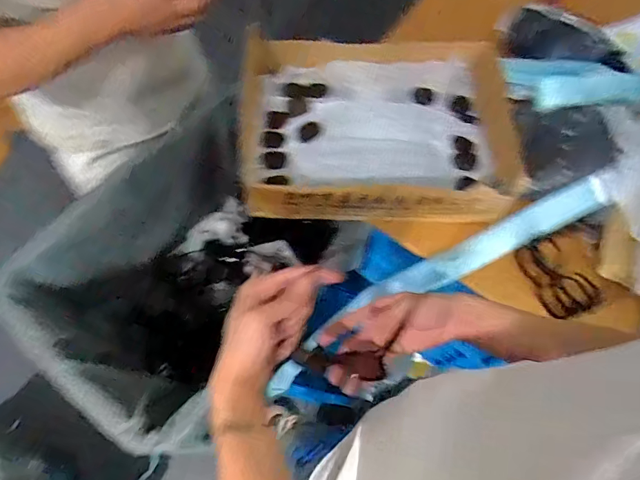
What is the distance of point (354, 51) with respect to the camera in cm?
77.9

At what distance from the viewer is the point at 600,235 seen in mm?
713

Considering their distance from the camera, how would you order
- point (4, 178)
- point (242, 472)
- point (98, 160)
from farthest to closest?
point (4, 178)
point (98, 160)
point (242, 472)

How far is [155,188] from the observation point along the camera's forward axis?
2.994 feet

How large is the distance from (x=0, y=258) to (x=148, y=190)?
39.96 inches

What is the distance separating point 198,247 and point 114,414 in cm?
44.0

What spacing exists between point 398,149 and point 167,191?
0.510m

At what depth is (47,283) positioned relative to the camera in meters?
0.814

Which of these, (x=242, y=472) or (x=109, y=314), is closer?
(x=242, y=472)

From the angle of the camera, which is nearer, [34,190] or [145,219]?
[145,219]

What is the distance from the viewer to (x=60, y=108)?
72.3 cm

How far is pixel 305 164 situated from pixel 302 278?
0.384 m

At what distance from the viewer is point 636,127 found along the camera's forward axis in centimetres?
75.9

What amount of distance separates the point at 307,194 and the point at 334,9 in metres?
0.478

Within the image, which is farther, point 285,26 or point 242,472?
point 285,26

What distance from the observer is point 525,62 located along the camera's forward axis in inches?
31.81

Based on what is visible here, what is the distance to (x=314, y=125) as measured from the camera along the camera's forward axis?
77.3cm

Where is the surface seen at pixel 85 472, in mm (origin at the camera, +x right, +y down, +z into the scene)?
(-640, 634, 1159)

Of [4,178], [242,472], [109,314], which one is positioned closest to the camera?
[242,472]

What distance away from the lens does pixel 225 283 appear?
1049 millimetres

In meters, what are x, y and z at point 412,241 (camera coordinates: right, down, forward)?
(0.179, 0.003, 0.825)

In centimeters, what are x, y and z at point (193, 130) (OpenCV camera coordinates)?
(-25.7, -22.2, 86.2)

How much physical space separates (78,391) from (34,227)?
3.793ft
